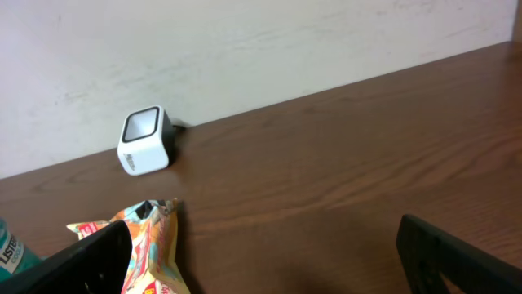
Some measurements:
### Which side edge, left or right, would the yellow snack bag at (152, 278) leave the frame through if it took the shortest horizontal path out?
left

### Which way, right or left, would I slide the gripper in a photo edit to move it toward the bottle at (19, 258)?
left

